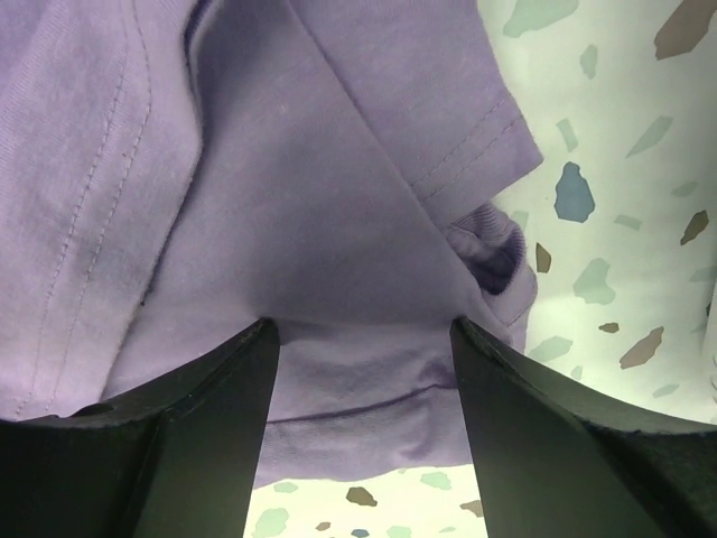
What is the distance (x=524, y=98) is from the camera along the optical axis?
0.12m

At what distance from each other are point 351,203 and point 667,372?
0.16 m

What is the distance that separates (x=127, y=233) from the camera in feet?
0.40

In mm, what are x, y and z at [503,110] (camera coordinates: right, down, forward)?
(36, -43, 115)

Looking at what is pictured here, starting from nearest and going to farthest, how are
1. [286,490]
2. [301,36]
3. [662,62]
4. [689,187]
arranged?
[301,36] < [662,62] < [689,187] < [286,490]

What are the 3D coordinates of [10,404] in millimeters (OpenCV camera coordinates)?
(-120, 43, 146)

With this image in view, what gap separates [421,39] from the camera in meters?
0.10

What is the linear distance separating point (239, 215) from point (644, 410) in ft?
0.34

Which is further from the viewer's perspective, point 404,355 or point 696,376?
point 696,376

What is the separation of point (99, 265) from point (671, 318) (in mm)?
202

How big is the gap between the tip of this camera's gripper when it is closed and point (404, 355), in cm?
2.1

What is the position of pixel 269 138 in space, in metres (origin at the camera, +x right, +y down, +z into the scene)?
(-0.025, -0.035, 0.111)

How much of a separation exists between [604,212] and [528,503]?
101mm

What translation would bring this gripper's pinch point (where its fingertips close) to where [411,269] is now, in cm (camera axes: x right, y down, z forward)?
(1.5, -2.0, -1.3)

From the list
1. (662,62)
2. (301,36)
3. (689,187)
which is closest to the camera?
(301,36)

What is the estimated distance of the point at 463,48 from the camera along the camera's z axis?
107mm

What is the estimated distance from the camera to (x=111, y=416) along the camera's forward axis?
6.9cm

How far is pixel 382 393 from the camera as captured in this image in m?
0.17

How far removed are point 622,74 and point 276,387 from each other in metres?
0.15

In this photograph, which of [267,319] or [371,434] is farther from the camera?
[371,434]

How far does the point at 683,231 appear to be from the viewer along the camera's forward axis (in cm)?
15.1

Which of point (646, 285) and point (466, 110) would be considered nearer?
point (466, 110)

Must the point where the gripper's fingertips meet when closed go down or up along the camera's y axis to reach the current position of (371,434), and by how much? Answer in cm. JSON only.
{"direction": "down", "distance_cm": 4.5}

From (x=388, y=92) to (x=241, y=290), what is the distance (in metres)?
0.07

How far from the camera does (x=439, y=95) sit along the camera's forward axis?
0.11 meters

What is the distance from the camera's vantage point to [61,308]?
12.8 cm

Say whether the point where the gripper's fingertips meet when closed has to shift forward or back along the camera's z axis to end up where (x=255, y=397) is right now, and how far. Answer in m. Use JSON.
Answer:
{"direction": "back", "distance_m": 0.030}
